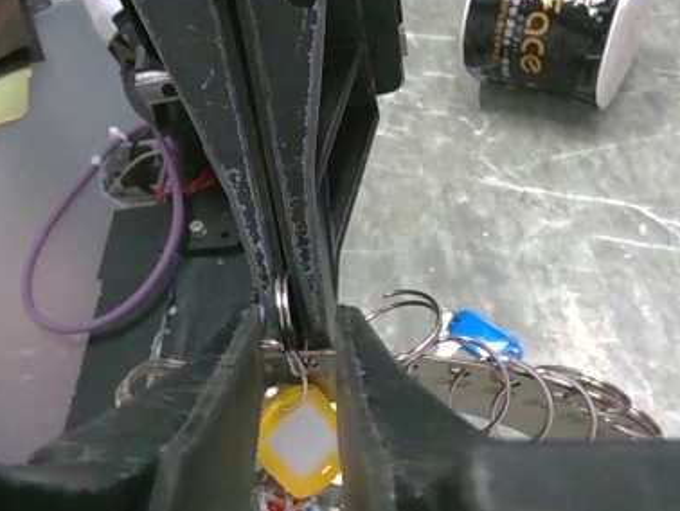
Looking at this photo, what's the depth of the black can located at (551, 6)? Round it. Answer in a sentence. Answer: The black can located at (551, 6) has a depth from the camera of 46 cm.
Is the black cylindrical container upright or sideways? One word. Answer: Sideways
Let me check the distance from the point at (207, 274) to the point at (308, 69). Round it. Answer in a sentence. Answer: The direct distance between the point at (207, 274) and the point at (308, 69) works out to 37 cm.
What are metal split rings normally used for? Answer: They are normally used to hold keys or tags together.
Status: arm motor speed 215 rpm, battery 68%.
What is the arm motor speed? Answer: The arm motor speed is 215 rpm.
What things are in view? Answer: A black gripper, a yellow tag, a blue tag, several metal rings, a purple cable and a black cylindrical container are in view on a grey surface.
